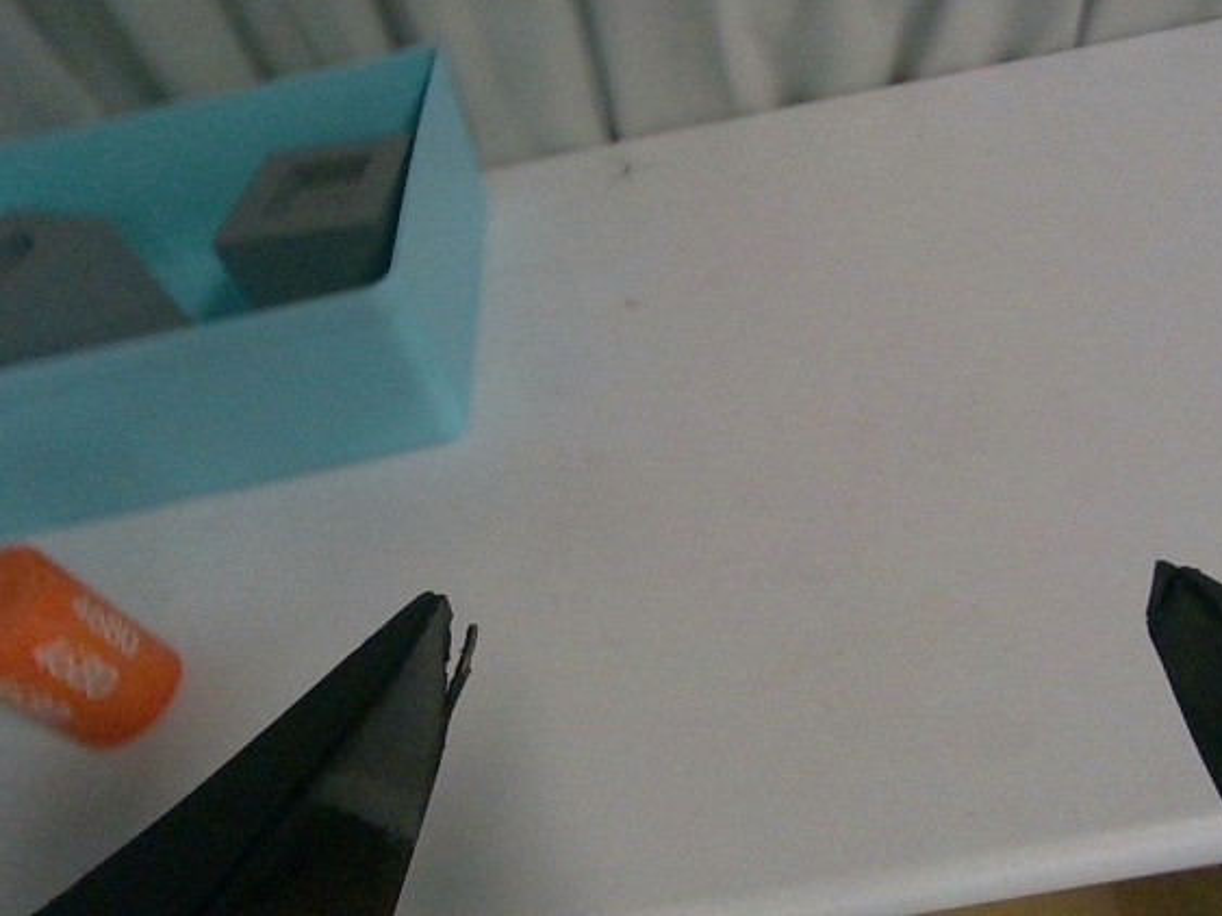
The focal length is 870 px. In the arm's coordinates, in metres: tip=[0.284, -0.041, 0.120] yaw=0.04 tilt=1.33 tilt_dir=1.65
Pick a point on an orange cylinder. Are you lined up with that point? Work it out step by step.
Orange cylinder: pixel (83, 671)
Going straight down, the gripper lands: below the image
Gap right in the image: about -0.266 m
Gap up in the image: about 0.101 m
Image right, in the arm's axes = (cos(yaw), sin(yaw)) = (cos(0.04), sin(0.04)) = (0.999, 0.040)
Image up, in the arm's axes = (-sin(yaw), cos(yaw)) = (-0.040, 0.999)
Move = gap right * image right + gap up * image up = -0.266 * (0.999, 0.040) + 0.101 * (-0.040, 0.999) = (-0.270, 0.090) m
Target = tip + move = (0.284, -0.041) + (-0.270, 0.090) = (0.014, 0.049) m
Length of the move = sqrt((-0.270)^2 + 0.090^2) = 0.285 m
Lined up (within 0.02 m)? 0.285 >= 0.02, so no
